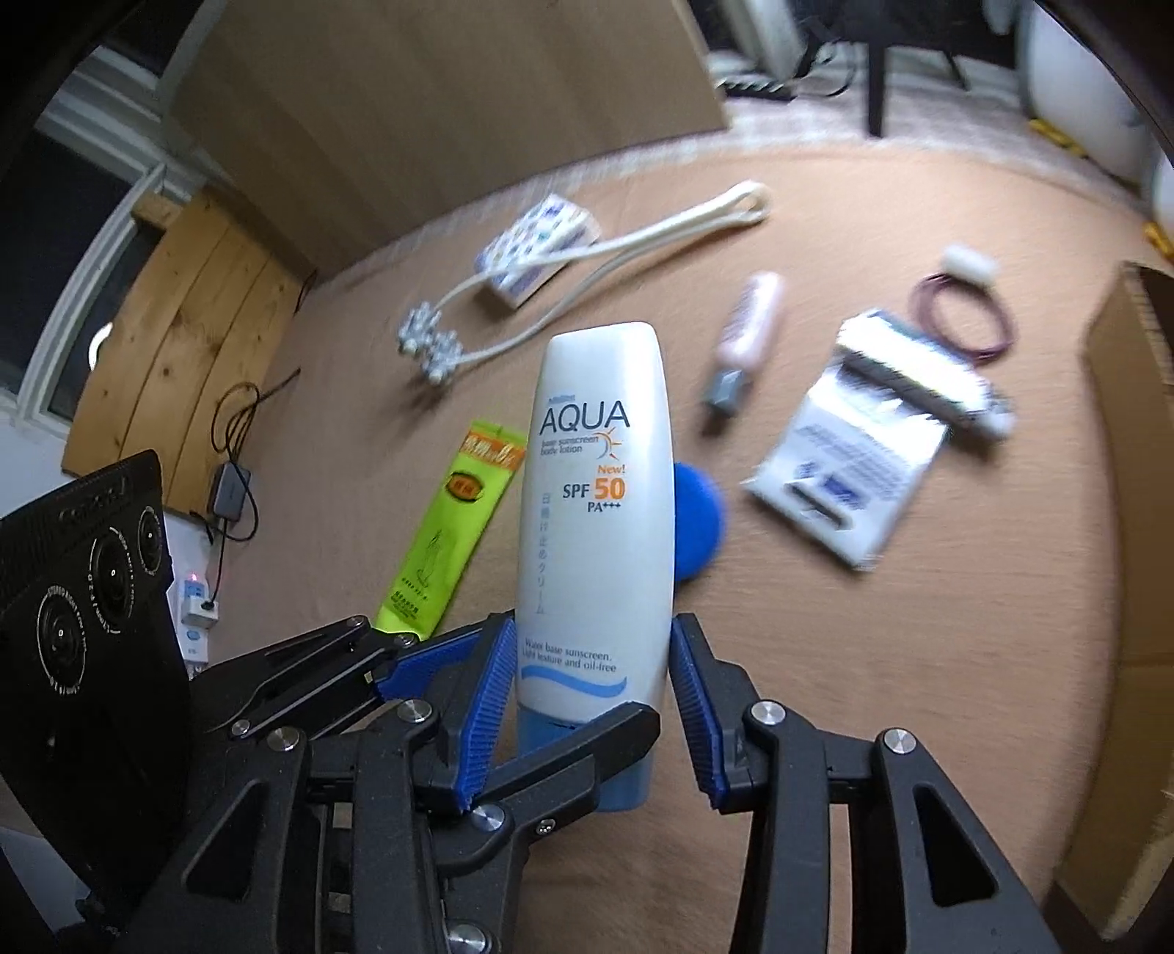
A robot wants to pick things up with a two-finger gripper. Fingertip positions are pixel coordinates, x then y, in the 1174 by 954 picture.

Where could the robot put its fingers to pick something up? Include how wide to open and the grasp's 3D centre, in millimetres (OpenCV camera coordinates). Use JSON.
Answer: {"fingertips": [[618, 295], [625, 233]], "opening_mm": 56, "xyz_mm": [20, -146, 240]}

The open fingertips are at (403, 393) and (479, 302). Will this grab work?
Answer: Yes

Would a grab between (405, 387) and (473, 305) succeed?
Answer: Yes

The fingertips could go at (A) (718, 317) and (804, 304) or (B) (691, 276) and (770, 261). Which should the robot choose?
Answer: A

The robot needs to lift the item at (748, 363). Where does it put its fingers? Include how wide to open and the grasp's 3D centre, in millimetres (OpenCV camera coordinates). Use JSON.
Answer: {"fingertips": [[710, 338], [792, 359]], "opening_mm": 42, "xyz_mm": [74, -74, 190]}

